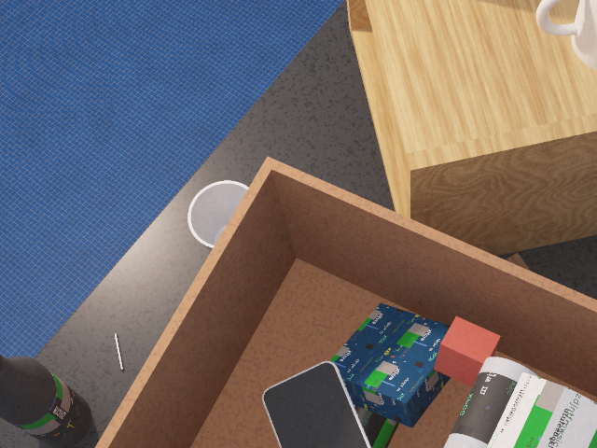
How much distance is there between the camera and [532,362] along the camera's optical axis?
1.01 metres

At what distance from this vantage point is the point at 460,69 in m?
0.89

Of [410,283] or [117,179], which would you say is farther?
[117,179]

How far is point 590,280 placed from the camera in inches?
41.74

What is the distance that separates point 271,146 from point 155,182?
2.892 feet

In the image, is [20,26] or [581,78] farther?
[20,26]

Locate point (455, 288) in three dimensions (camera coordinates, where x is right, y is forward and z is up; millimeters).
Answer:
(146, 937, -60)

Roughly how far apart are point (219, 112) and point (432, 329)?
1.18m

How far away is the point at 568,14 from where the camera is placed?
900 mm

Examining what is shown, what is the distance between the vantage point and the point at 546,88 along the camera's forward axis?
0.87 meters

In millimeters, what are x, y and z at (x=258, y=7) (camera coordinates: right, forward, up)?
(-84, 2147, 459)

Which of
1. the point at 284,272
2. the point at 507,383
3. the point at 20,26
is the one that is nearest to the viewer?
the point at 507,383

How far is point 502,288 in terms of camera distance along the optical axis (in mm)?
879

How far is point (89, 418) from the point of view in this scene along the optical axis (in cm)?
104.7

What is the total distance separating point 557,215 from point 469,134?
0.20 meters

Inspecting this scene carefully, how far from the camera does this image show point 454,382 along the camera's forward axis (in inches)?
40.52

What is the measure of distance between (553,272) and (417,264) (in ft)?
0.69

